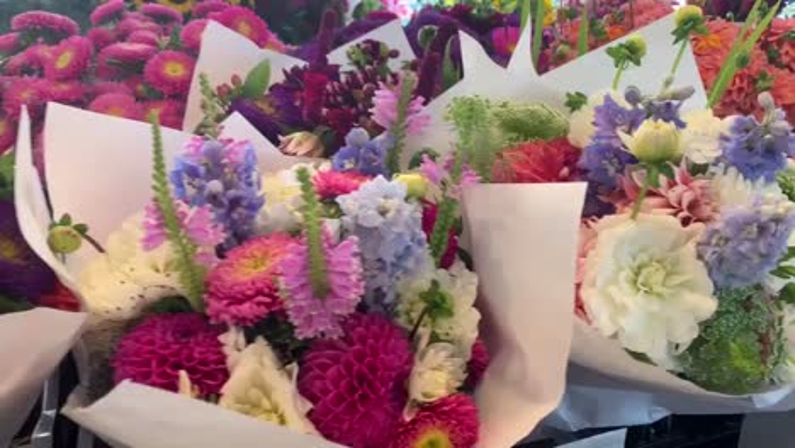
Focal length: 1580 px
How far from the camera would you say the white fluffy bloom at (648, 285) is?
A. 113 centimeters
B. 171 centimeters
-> A
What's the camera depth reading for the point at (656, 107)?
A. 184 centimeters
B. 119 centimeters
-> B
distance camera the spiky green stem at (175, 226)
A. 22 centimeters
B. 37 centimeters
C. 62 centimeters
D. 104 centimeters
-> D
